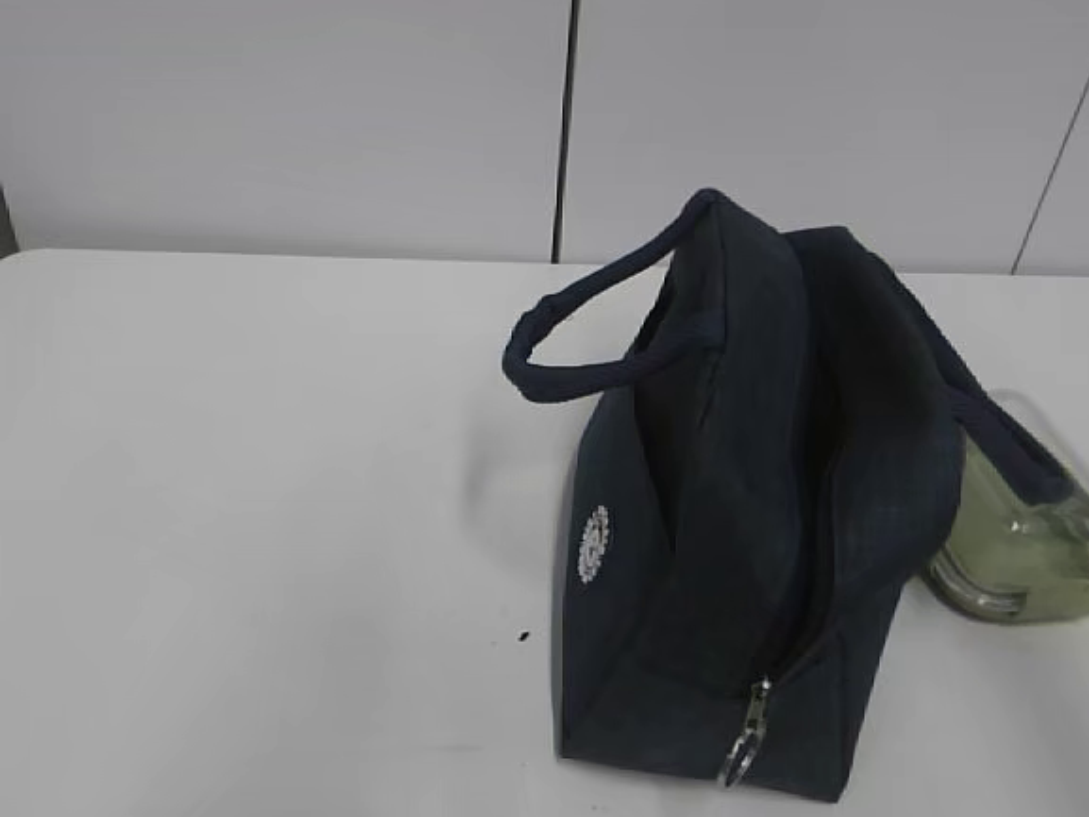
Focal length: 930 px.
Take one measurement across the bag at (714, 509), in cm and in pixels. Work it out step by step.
True span ≈ 23.8 cm
Edge pixels: (559, 724), (888, 269)
Span in pixels = √((888 - 559)² + (724 - 269)²) = 561 px
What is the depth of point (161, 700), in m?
0.415
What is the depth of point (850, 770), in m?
0.401
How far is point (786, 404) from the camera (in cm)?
33.1
